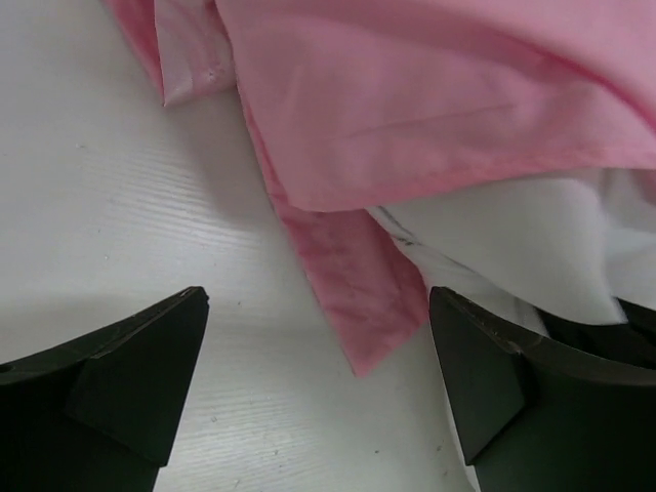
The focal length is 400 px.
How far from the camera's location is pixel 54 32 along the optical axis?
0.185 metres

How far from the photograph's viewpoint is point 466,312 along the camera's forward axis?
0.113 m

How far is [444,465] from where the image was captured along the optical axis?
13.49 inches

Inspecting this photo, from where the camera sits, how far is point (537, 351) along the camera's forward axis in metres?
0.084

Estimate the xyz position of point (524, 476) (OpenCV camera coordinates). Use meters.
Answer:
(0.039, 0.046, 0.081)

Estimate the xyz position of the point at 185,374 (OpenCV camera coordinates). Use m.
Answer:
(-0.048, 0.040, 0.130)

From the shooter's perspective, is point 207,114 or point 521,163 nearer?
point 521,163

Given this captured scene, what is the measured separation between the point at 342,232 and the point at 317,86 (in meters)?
0.122

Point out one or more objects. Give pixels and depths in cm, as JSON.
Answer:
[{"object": "pillow", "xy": [513, 246], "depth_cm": 16.7}, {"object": "pillowcase", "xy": [359, 297], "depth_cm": 28.6}]

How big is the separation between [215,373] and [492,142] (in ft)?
0.619

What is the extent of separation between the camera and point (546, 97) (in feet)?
0.460

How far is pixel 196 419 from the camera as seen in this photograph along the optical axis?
0.227m

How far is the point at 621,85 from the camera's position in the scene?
0.134 m

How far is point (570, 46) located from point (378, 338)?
8.53 inches

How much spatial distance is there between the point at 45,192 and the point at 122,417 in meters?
0.143

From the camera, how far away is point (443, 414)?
0.340 m

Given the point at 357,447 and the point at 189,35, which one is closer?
the point at 189,35
